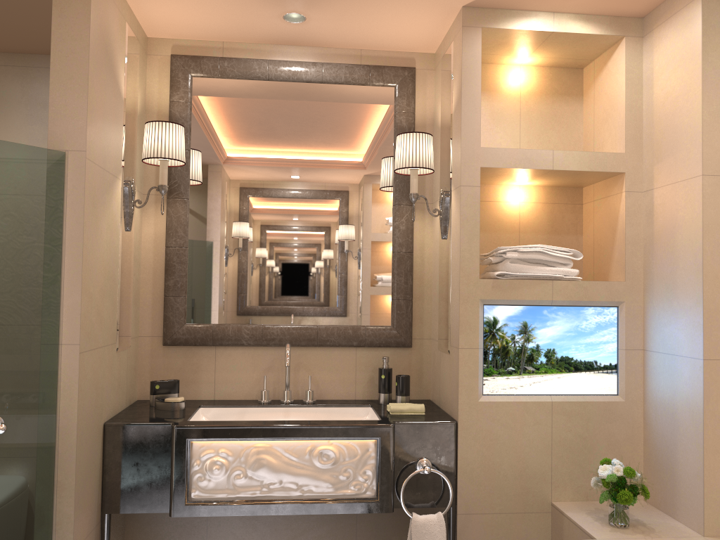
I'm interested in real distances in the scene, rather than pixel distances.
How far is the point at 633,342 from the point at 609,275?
0.99 feet

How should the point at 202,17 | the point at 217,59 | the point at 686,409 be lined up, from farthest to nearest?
the point at 217,59 → the point at 202,17 → the point at 686,409

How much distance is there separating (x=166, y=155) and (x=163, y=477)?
1244 mm

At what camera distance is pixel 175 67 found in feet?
9.23

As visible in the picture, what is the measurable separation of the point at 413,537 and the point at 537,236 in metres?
1.42

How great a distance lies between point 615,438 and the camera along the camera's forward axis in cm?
249

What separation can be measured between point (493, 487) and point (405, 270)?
1.01 meters

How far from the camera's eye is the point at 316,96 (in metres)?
2.89

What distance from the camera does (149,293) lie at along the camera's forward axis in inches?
110

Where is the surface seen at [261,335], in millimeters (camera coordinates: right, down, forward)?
(-442, 296, 2809)

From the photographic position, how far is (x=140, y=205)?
2782mm

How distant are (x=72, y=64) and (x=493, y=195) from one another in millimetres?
1786

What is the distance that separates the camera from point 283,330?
2.82 metres

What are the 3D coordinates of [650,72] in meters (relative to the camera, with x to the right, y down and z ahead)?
(1.17, -0.79, 2.50)

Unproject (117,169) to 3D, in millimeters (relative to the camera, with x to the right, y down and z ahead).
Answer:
(-937, -386, 2404)

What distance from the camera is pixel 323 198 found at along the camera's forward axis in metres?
2.88

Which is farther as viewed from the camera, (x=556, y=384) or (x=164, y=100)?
(x=164, y=100)

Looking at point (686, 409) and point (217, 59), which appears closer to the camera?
point (686, 409)

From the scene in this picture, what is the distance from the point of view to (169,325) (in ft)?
9.09

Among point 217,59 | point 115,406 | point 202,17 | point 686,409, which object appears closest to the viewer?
point 686,409

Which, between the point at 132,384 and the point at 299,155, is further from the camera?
the point at 299,155

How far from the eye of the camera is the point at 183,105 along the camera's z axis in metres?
2.81

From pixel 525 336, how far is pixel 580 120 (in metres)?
1.12
